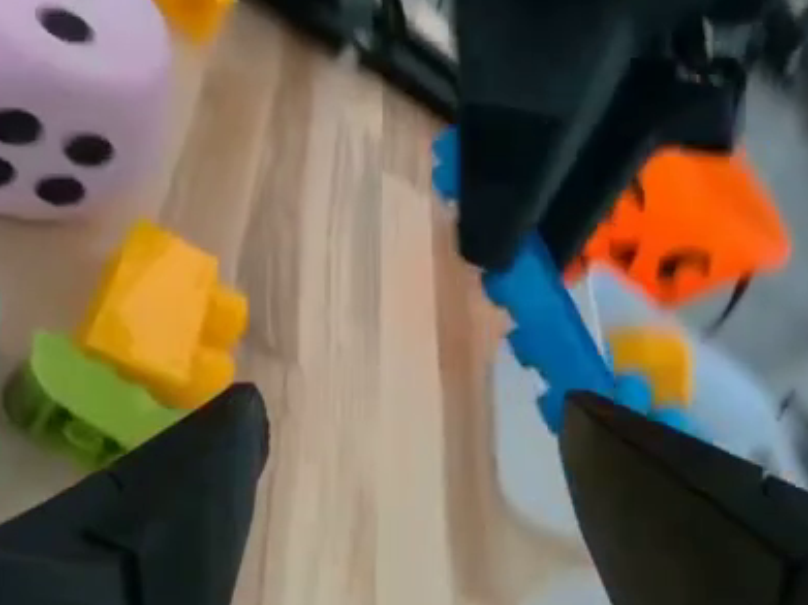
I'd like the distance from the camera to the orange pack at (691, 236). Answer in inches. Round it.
17 in
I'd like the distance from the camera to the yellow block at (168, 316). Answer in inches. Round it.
10 in
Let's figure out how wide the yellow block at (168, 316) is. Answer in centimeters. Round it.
6 cm
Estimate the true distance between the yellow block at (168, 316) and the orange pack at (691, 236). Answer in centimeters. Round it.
34 cm
